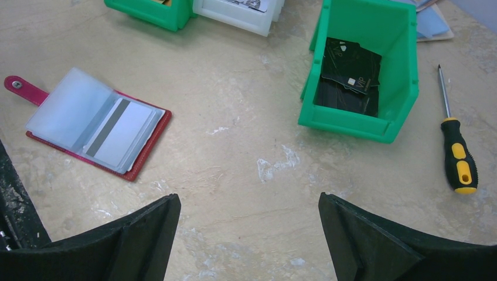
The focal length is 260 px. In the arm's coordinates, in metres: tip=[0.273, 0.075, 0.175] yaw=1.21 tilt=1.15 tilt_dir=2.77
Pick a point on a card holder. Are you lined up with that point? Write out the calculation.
Card holder: pixel (16, 84)
Going straight down, the gripper lands at: (246, 211)
Offset right in the image ≈ -0.298 m
Offset up in the image ≈ 0.154 m
Image right, in the arm's axes = (cos(yaw), sin(yaw)) = (cos(1.21), sin(1.21)) = (0.353, 0.936)
Image up, in the arm's axes = (-sin(yaw), cos(yaw)) = (-0.936, 0.353)
Move = offset right × image right + offset up × image up = -0.298 × (0.353, 0.936) + 0.154 × (-0.936, 0.353) = (-0.249, -0.225) m
Target = tip + move = (0.273, 0.075) + (-0.249, -0.225) = (0.024, -0.150) m
Length of the move = √((-0.249)² + (-0.225)²) = 0.336 m
Lined up (within 0.02 m)? 0.336 ≥ 0.02, so no
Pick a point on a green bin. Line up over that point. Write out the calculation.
Green bin: pixel (373, 23)
Going straight down, the gripper lands at: (246, 211)
Offset right in the image ≈ 0.174 m
Offset up in the image ≈ 0.252 m
Image right, in the arm's axes = (cos(yaw), sin(yaw)) = (cos(1.21), sin(1.21)) = (0.353, 0.936)
Image up, in the arm's axes = (-sin(yaw), cos(yaw)) = (-0.936, 0.353)
Move = offset right × image right + offset up × image up = 0.174 × (0.353, 0.936) + 0.252 × (-0.936, 0.353) = (-0.174, 0.252) m
Target = tip + move = (0.273, 0.075) + (-0.174, 0.252) = (0.099, 0.327) m
Length of the move = √((-0.174)² + 0.252²) = 0.306 m
Lined up to begin with (within 0.02 m)? 0.306 ≥ 0.02, so no
